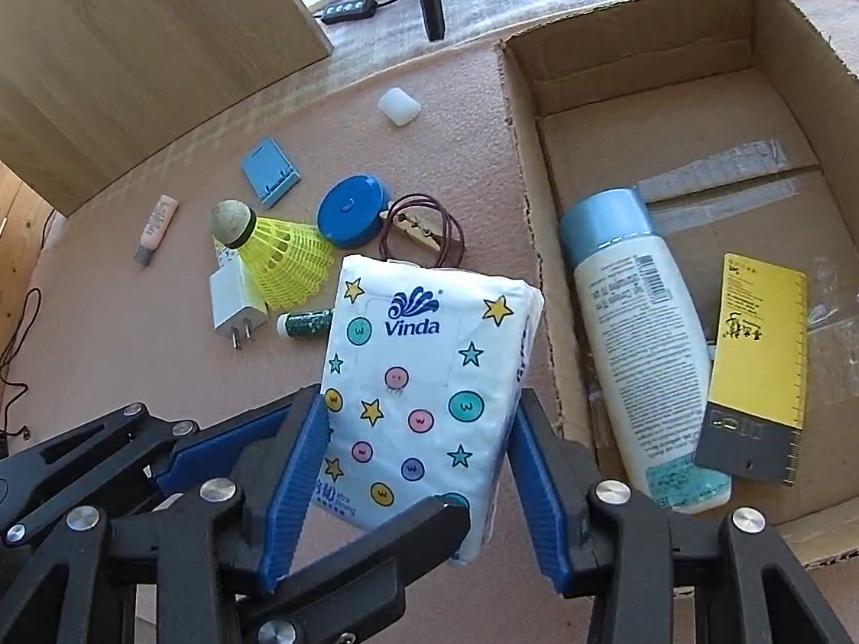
> Considering only the blue cap located at (351, 211) and the pack located at (427, 392), is the pack located at (427, 392) in the foreground or the background?
A) the foreground
B) the background
A
> Which direction, left or right, in the image should the yellow card located at (756, 361) be carried to place it onto the pack located at (427, 392)?
A) right
B) left
B
> If the image is rotated 180 degrees, which side of the blue cap located at (351, 211) does the yellow card located at (756, 361) end up on: right or left?
A) right
B) left
B
> If a robot cleared objects in order of distance from the camera, nearest first, would the yellow card located at (756, 361) be cleared before the blue cap located at (351, 211)?
A) no
B) yes
B
